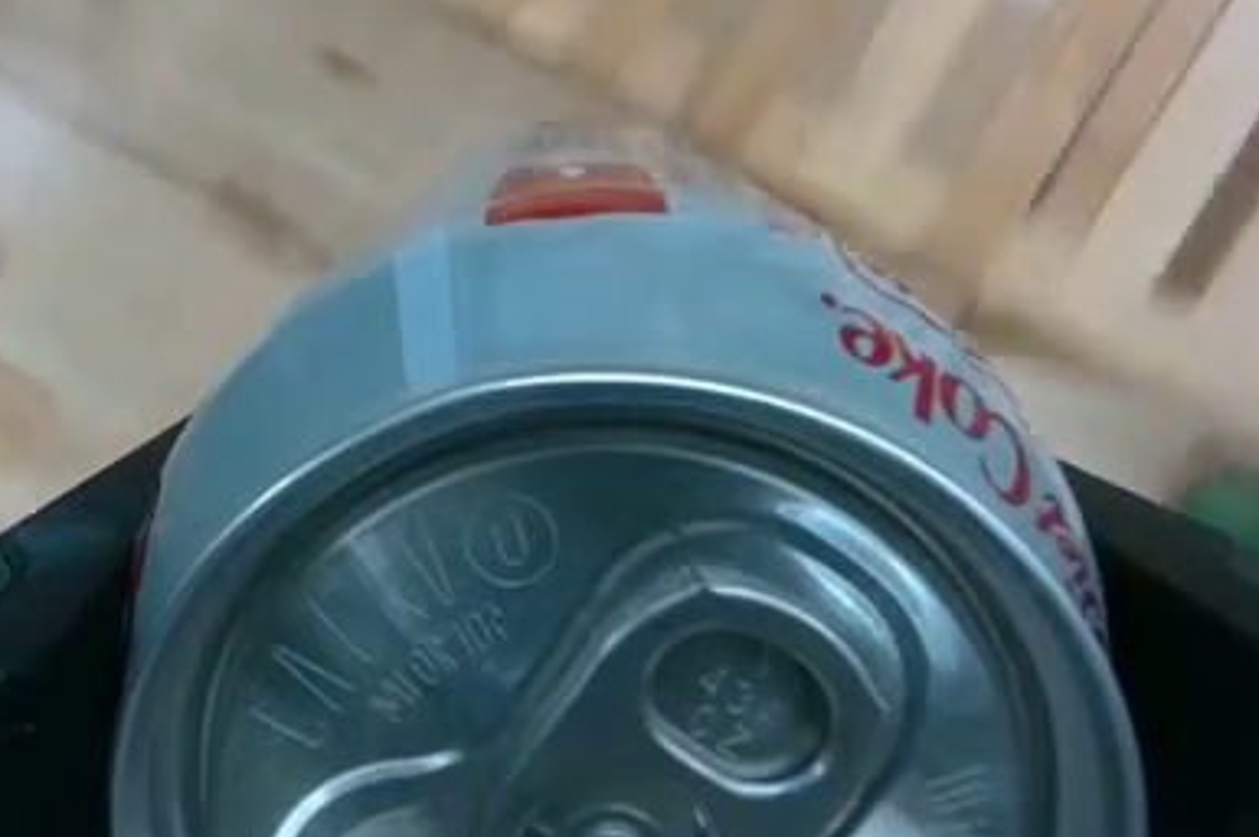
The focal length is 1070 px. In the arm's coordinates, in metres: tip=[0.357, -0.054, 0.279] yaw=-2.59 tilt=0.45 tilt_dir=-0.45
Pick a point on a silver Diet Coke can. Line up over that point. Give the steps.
Silver Diet Coke can: at (606, 557)
Going straight down, the gripper lands at: (604, 461)
Error right in the picture ≈ 0.008 m
Error up in the picture ≈ 0.001 m
Picture right, in the arm's axes = (cos(yaw), sin(yaw)) = (cos(-2.59), sin(-2.59)) = (-0.852, -0.524)
Picture up, in the arm's axes = (-sin(yaw), cos(yaw)) = (0.524, -0.852)
Move = error right * picture right + error up * picture up = 0.008 * (-0.852, -0.524) + 0.001 * (0.524, -0.852) = (-0.006, -0.005) m
New position = tip + move = (0.357, -0.054) + (-0.006, -0.005) = (0.351, -0.059) m
Distance to move = sqrt((-0.006)^2 + (-0.005)^2) = 0.008 m
Already lined up (within 0.02 m)? 0.008 < 0.02, so yes
